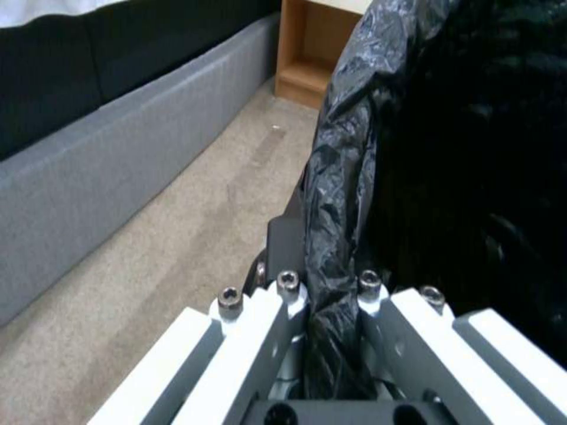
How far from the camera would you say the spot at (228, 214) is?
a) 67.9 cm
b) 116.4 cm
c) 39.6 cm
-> a) 67.9 cm
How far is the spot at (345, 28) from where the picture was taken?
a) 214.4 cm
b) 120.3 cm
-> b) 120.3 cm
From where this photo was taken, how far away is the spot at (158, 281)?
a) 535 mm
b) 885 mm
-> a) 535 mm
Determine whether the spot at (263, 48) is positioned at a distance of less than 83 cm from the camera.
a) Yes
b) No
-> b) No
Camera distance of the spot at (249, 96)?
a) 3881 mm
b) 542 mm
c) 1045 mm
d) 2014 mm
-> c) 1045 mm
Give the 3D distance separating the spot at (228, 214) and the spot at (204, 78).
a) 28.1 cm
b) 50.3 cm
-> a) 28.1 cm
